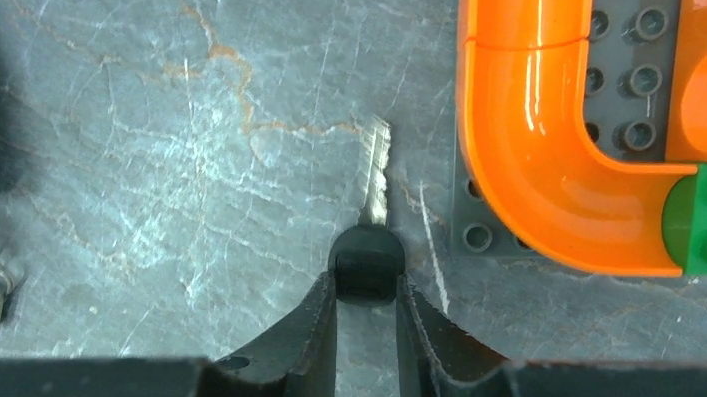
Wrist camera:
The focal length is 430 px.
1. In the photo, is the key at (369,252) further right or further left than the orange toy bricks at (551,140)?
left
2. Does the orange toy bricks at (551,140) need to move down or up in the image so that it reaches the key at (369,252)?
down
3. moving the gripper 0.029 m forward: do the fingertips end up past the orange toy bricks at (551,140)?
Yes.
